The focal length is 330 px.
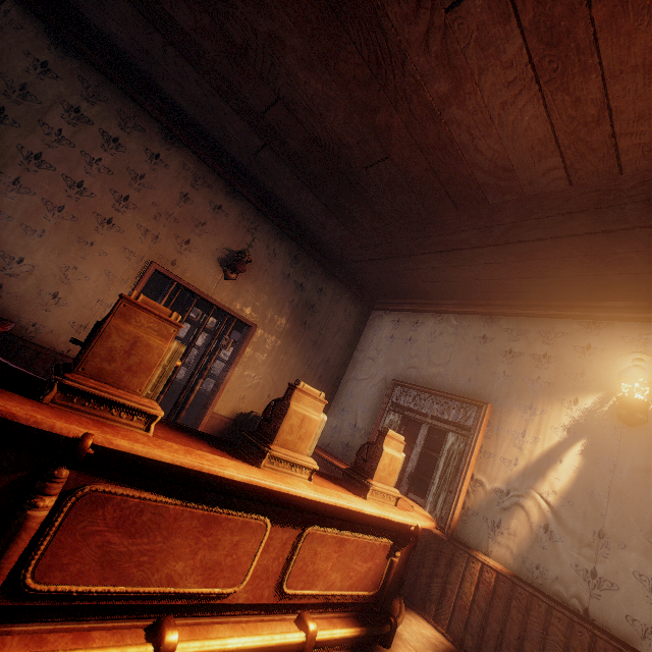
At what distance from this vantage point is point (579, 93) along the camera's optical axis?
6.92ft

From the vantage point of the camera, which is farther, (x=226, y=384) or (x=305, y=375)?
(x=305, y=375)

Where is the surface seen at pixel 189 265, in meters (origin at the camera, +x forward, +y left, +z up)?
(4.33, 1.81, 0.80)

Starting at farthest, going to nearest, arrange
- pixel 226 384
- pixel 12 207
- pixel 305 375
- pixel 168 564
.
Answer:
1. pixel 305 375
2. pixel 226 384
3. pixel 12 207
4. pixel 168 564

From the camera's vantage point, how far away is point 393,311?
6137mm

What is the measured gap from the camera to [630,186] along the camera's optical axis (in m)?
2.50

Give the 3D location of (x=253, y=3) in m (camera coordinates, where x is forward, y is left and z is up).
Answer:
(2.47, 0.55, 2.44)

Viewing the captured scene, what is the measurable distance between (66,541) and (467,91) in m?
3.51

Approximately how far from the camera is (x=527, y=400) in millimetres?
3881

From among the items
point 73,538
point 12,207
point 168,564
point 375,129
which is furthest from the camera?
point 12,207

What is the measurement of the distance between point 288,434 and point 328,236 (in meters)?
3.59

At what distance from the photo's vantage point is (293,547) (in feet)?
6.93

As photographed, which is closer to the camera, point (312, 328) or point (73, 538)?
point (73, 538)

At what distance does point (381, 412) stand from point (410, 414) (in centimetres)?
49

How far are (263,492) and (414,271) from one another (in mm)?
3885

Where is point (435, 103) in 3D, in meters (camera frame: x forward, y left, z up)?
(2.56, -0.86, 1.75)

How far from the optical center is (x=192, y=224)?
431cm

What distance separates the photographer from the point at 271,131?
11.8ft

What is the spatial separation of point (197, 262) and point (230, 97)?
1.96m

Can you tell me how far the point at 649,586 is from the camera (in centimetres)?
263

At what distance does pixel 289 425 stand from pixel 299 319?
3342mm

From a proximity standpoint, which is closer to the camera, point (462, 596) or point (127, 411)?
point (127, 411)

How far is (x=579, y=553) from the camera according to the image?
2.98 metres
